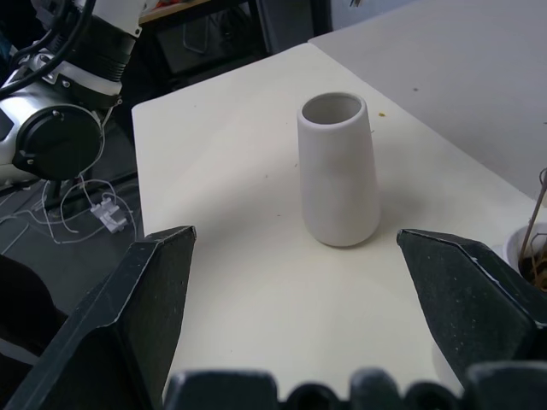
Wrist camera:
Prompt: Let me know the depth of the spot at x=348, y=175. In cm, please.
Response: About 27.7 centimetres.

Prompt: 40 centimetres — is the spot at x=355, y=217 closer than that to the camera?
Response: Yes.

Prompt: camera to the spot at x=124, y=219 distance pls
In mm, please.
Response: About 1364 millimetres.

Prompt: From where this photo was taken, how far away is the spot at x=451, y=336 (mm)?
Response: About 78 millimetres.

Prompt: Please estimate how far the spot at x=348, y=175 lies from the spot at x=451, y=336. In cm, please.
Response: About 20.8 centimetres.

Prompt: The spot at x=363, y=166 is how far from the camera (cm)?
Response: About 27.6 centimetres.

